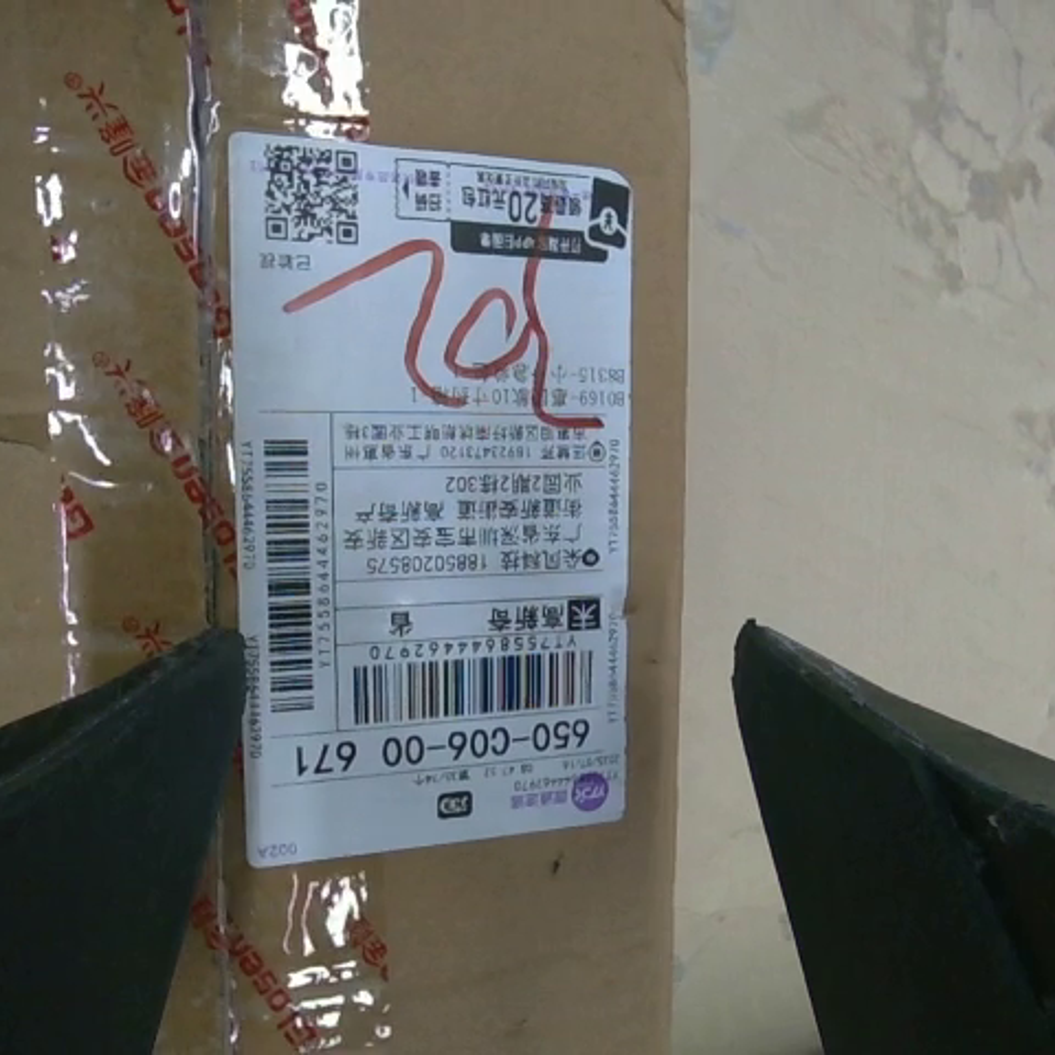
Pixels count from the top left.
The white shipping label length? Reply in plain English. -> Physically, the white shipping label is about 128 millimetres in length.
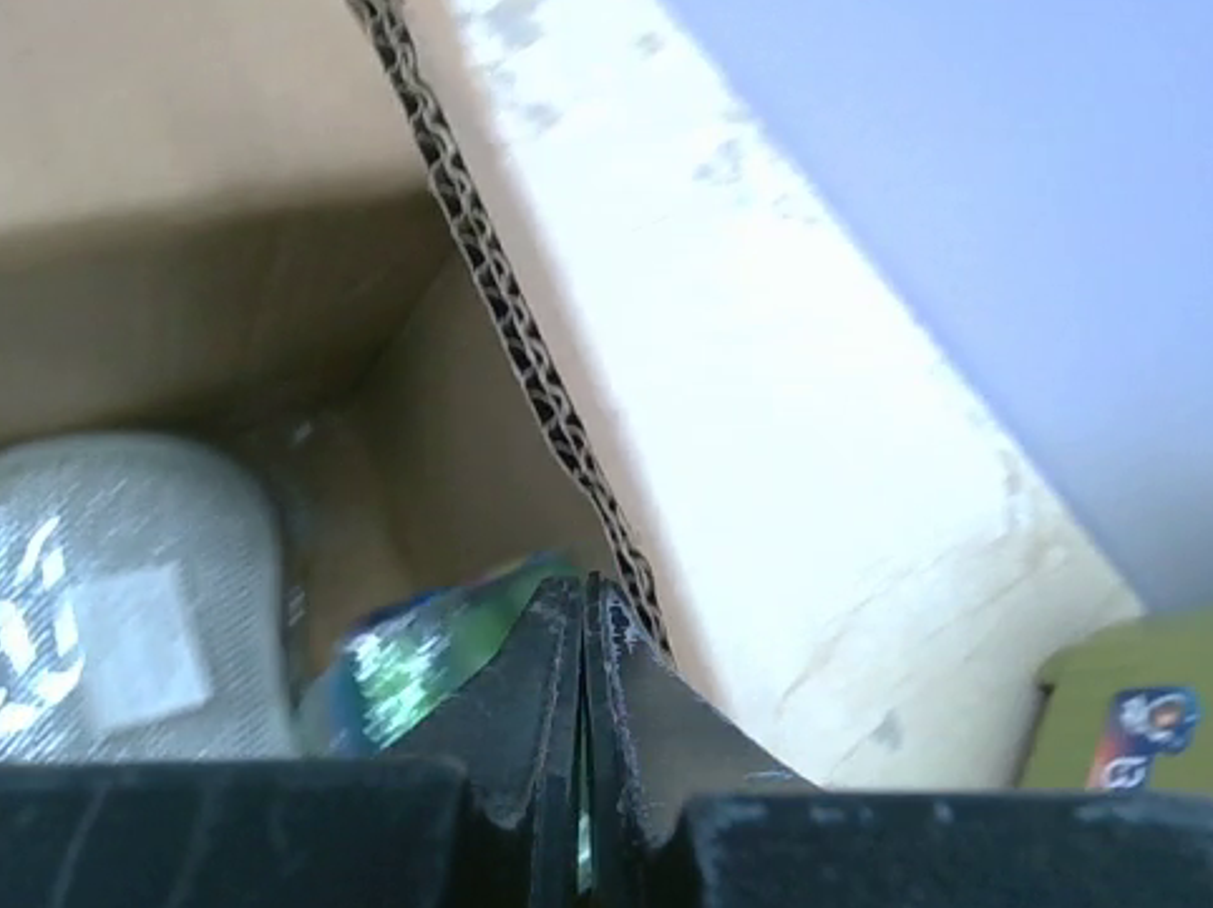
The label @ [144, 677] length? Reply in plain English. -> Physically, the label @ [144, 677] is about 41 millimetres in length.
